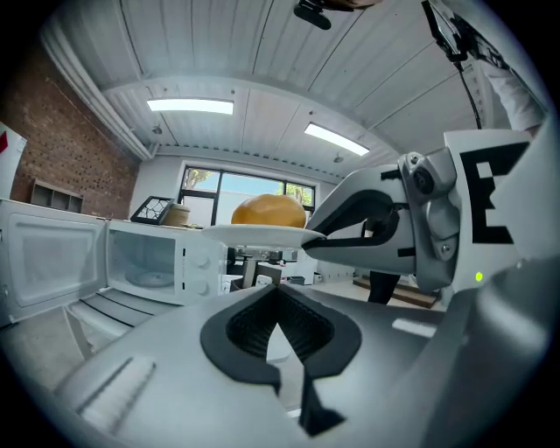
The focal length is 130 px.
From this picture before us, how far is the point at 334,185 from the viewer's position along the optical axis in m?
3.638

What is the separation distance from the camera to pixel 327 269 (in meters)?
2.859

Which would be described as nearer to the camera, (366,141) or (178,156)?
(366,141)

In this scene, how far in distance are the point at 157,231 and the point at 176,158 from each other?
3.293 meters

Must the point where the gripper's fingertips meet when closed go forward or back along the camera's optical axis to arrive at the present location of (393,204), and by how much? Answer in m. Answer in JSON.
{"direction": "back", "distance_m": 0.027}

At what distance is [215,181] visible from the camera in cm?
302.2

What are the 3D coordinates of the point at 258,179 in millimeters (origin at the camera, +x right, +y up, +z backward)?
(-512, 1067, -3286)

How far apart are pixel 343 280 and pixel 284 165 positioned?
3245 mm

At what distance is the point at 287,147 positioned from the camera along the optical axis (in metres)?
2.551

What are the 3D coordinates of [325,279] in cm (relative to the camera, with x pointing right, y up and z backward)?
(108.8, -136.7, -284.1)

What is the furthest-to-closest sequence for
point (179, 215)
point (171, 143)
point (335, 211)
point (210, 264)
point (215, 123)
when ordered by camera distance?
1. point (171, 143)
2. point (215, 123)
3. point (179, 215)
4. point (210, 264)
5. point (335, 211)

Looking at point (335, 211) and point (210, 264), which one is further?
point (210, 264)

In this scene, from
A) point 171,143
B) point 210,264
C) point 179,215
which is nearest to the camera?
point 210,264

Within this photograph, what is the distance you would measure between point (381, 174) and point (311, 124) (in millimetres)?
1886

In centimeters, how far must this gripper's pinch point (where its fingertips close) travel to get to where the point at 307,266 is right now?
294.9

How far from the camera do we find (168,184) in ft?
7.881

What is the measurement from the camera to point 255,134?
2.198 meters

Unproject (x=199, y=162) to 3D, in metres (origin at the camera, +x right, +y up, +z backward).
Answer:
(-1.851, 1.377, -2.661)

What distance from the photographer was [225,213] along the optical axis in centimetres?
303.7

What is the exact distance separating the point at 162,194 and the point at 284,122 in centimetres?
292.2

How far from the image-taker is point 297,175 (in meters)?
3.300

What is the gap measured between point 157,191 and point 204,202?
3.679 ft

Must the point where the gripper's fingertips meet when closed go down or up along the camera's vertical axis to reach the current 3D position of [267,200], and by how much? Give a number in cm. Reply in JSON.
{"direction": "up", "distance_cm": 7.5}

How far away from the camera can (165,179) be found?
237.6 centimetres

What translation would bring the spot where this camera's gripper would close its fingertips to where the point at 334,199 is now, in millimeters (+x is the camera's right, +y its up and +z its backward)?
(45, 74, -7)

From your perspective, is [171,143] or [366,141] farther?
[171,143]

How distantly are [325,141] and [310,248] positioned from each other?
2.757 metres
